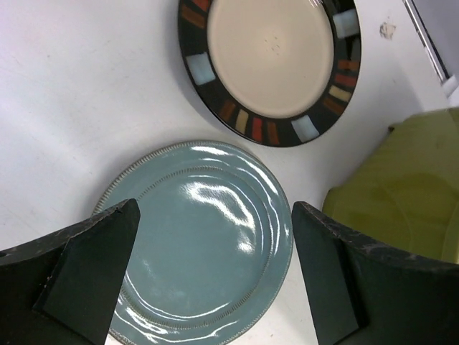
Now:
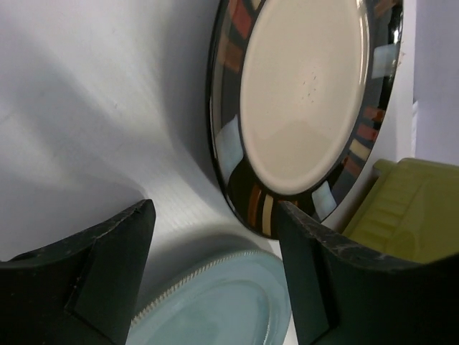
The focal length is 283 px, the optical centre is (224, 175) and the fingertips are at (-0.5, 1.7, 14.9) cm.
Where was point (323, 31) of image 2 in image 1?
[274, 7]
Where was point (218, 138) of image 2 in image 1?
[189, 58]
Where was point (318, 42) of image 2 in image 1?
[271, 14]
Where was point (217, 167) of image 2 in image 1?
[190, 75]
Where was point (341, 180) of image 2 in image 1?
[323, 115]
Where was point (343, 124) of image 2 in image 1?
[319, 74]
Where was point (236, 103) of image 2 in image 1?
[204, 45]
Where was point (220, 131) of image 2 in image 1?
[191, 56]
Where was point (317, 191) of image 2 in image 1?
[298, 121]
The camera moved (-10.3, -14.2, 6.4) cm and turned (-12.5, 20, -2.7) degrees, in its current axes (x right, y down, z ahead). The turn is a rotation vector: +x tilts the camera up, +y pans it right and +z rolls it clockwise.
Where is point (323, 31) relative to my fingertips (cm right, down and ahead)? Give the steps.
In image 1: (274, 7)
Lens distortion: small
Without the rotation = (274, 7) rotated by (12.5, -20, 2.7) degrees = (185, -89)
Parallax in x = 185 - 323 = -138 px
Pixels from centre = 185 - 224 = -39 px
Depth = (focal length · move right - pixels from centre · move ahead) / parallax = (283 · (-10.3) - (-39) · 6.4) / (-138) = (-2914.9 - (-249.6)) / (-138) = -2665.3 / (-138) = 19.3 cm
Right of the camera ≈ 6.9 cm
Down from the camera ≈ -9.9 cm
From the fingertips = (right, down, depth) - fingertips = (6.9, -9.9, 19.3) - (-0.5, 1.7, 14.9) = (7.4, -11.6, 4.4) cm
Would closing now pinch that exact spot? no
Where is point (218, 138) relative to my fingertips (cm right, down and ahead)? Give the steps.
In image 1: (189, 58)
Lens distortion: small
Without the rotation = (189, 58) rotated by (12.5, -20, 2.7) degrees = (75, -49)
Parallax in y = -49 - 138 = -187 px
Pixels from centre = -49 - 175 = -224 px
Depth = (focal length · move down - pixels from centre · move ahead) / parallax = (283 · (-14.2) - (-224) · 6.4) / (-187) = (-4018.6 - (-1433.6)) / (-187) = -2585 / (-187) = 13.8 cm
Right of the camera = (x - centre x) · depth / focal length = (218 - 224) · 13.8 / 283 = -0.3 cm
Down from the camera = (y - centre y) · depth / focal length = (138 - 175) · 13.8 / 283 = -1.8 cm
From the fingertips = (right, down, depth) - fingertips = (-0.3, -1.8, 13.8) - (-0.5, 1.7, 14.9) = (0.2, -3.5, -1.1) cm
Would closing now pinch that exact spot? no
